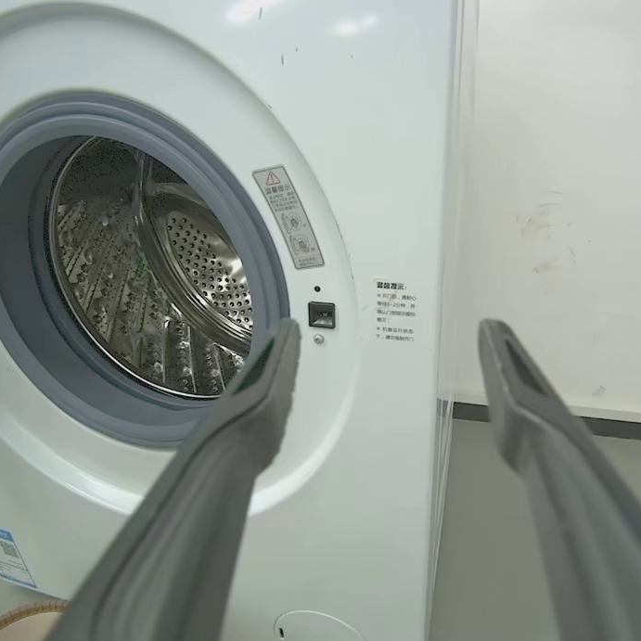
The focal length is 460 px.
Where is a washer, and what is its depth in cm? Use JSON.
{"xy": [134, 171], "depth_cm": 75.5}
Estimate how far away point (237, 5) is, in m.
0.293
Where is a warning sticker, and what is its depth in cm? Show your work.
Pixel: (275, 183)
Edge pixels: (268, 169), (313, 267)
Size in the image = sqrt((313 - 268)^2 + (267 - 169)^2) = 108 px
True size ≈ 8.1 cm
Distance = focal length * true size / size in the image = 460 * 8.1 / 108 = 34.5 cm
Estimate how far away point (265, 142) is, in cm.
33.7
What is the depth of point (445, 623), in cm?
61.9
